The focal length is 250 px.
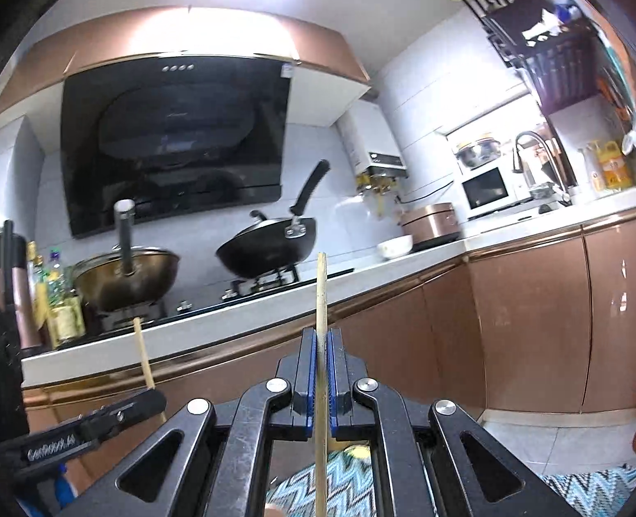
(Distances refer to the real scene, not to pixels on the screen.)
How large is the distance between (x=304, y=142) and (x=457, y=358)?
122.3 cm

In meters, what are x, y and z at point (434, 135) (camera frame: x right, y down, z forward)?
(0.705, -0.761, 1.305)

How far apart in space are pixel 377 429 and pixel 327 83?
1.235 m

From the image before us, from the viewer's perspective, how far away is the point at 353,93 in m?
1.072

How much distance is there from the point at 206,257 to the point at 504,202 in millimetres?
1404

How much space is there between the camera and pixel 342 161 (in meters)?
1.359

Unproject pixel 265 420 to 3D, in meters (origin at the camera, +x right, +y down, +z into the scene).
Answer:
(-0.016, 0.048, 0.063)

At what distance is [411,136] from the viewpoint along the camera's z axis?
1.431m

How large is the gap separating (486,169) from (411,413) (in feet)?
4.614

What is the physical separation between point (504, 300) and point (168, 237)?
1.224 meters

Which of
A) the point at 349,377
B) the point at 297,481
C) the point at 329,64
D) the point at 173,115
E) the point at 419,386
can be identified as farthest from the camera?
the point at 329,64

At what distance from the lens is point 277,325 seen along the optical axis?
0.401 metres

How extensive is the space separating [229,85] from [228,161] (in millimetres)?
290

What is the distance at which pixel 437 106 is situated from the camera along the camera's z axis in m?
1.225

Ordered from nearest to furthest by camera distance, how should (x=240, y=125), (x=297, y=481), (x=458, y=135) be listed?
(x=297, y=481), (x=240, y=125), (x=458, y=135)

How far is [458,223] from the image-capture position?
1.272 metres

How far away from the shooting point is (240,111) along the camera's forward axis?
744 millimetres

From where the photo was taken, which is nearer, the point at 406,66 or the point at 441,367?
the point at 441,367

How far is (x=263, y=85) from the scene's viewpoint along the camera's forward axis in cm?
75.3

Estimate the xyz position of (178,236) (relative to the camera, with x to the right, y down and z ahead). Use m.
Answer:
(-0.532, -0.090, 0.861)

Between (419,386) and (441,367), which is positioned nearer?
(419,386)

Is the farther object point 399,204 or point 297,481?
point 399,204

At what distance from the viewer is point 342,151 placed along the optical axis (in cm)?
137.7
